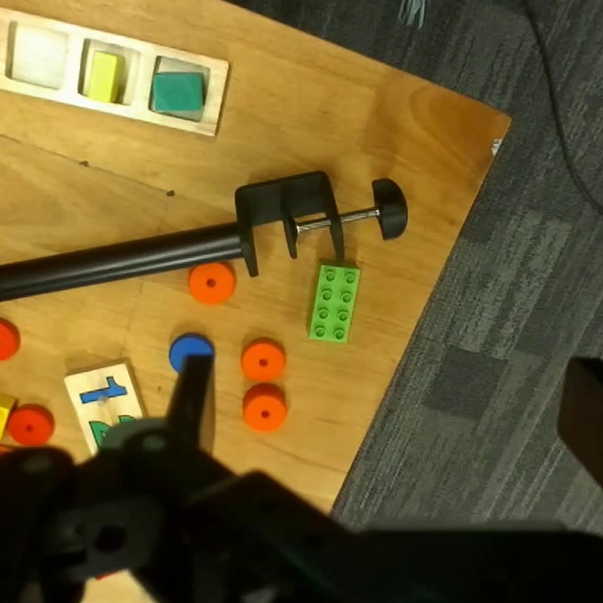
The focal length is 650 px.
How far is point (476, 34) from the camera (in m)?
1.307
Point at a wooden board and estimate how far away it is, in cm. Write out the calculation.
Pixel: (148, 59)
Opposite edges: (56, 102), (74, 25)
Size in pixels = √((74 − 56)² + (102 − 25)²) = 79 px
Real size ≈ 5.4 cm
Distance from the camera = focal length × real size ÷ size in pixels = 650 × 5.4 ÷ 79 = 44.4 cm
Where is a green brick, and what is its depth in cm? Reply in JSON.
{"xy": [339, 278], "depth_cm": 51.5}
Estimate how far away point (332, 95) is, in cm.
48.7
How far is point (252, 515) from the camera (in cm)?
8.9
